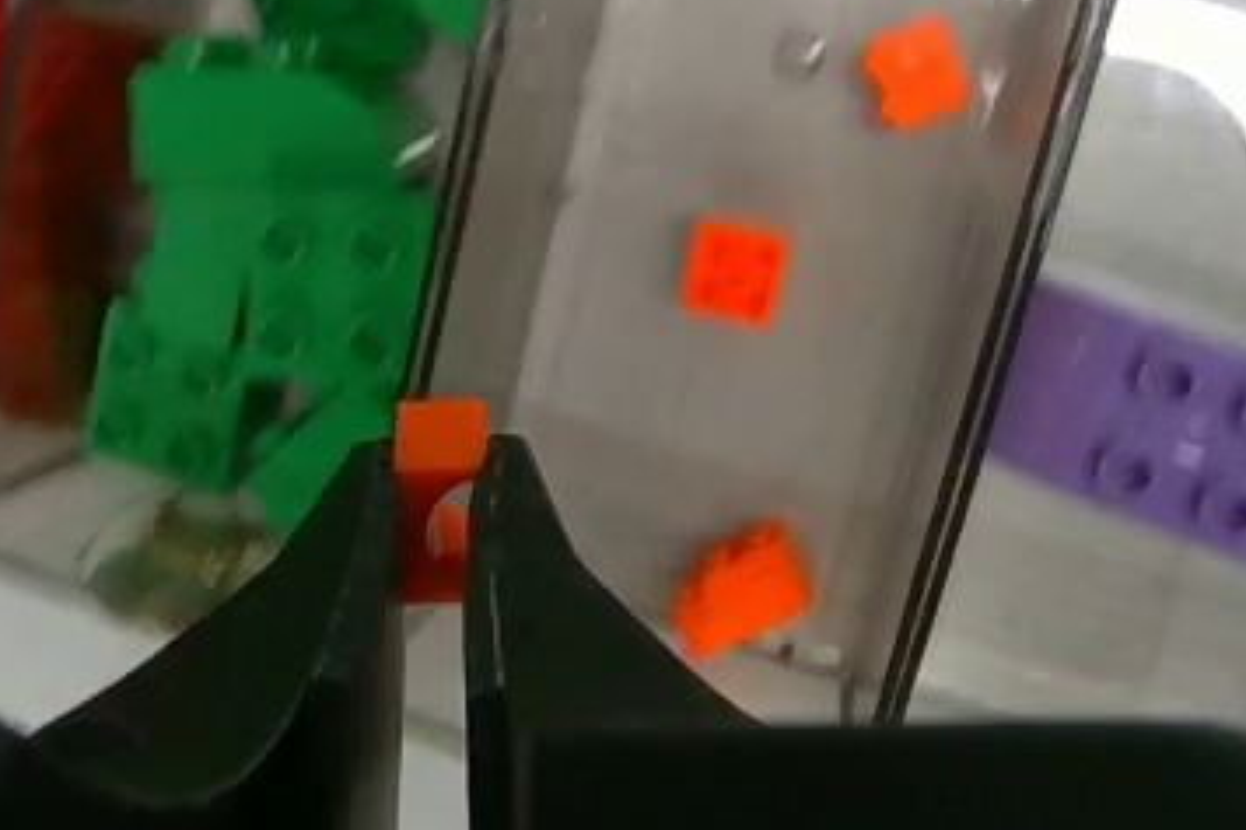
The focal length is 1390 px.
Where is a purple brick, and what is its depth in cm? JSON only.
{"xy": [1191, 429], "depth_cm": 21.4}
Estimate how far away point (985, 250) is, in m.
0.238
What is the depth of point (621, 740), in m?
0.034
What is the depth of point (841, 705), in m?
0.253
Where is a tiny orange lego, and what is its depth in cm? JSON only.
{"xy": [439, 439], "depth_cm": 13.5}
